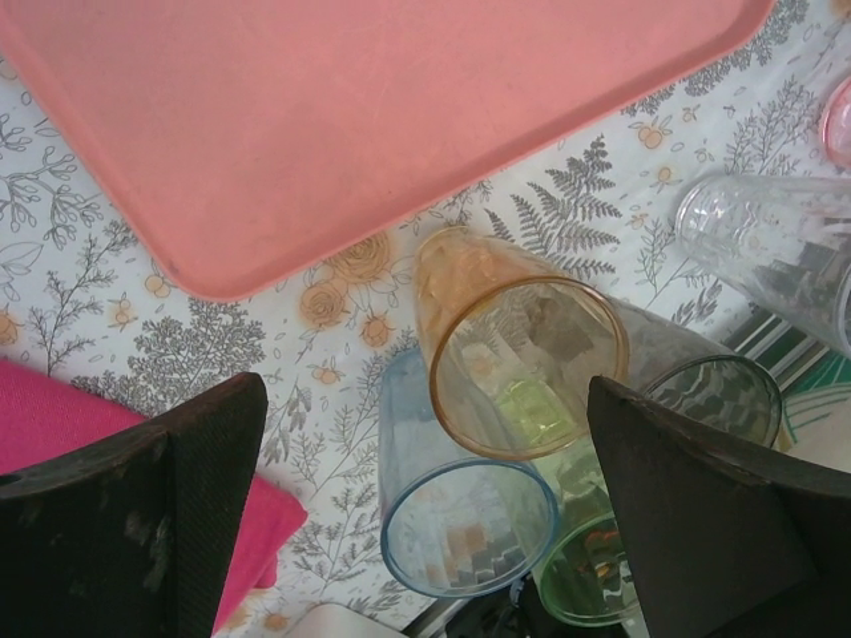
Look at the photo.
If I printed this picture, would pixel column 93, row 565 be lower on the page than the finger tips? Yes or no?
Yes.
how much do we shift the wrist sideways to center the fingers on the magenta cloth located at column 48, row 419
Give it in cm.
Left: 22.4 cm.
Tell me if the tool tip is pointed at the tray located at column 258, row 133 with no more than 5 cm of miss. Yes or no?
No.
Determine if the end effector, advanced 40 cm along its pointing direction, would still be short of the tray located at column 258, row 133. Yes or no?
No.
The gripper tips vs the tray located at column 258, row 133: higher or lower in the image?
Lower.
